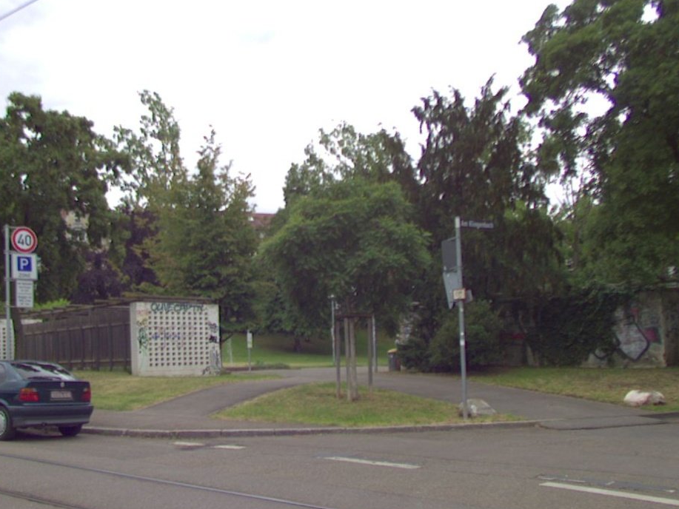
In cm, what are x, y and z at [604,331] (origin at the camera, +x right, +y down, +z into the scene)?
(810, 237, 2429)

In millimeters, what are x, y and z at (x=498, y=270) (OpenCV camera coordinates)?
(4789, 510, 23749)

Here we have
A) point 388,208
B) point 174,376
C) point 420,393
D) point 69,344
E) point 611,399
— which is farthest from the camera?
point 69,344

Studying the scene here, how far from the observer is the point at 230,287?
33560 millimetres

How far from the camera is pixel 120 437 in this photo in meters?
13.2

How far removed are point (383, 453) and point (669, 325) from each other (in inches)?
610

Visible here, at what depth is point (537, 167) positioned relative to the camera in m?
25.7

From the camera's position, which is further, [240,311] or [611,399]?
[240,311]

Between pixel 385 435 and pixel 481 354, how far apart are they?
34.0ft

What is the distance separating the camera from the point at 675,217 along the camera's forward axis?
71.6 feet

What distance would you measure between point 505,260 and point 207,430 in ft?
45.7

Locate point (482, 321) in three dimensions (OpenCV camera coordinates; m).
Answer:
(4.20, 1.97, 22.90)

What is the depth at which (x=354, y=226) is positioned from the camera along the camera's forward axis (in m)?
15.9

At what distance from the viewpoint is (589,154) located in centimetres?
2165

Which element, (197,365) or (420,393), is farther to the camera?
(197,365)

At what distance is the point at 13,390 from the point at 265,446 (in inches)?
173

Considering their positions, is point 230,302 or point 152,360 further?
point 230,302

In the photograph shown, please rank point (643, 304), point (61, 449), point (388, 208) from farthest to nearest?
point (643, 304) > point (388, 208) > point (61, 449)

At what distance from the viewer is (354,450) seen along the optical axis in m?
11.6

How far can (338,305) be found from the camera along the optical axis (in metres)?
16.3

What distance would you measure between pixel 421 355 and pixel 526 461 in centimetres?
1458

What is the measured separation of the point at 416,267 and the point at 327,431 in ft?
14.4

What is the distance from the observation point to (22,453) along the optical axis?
11.5 m
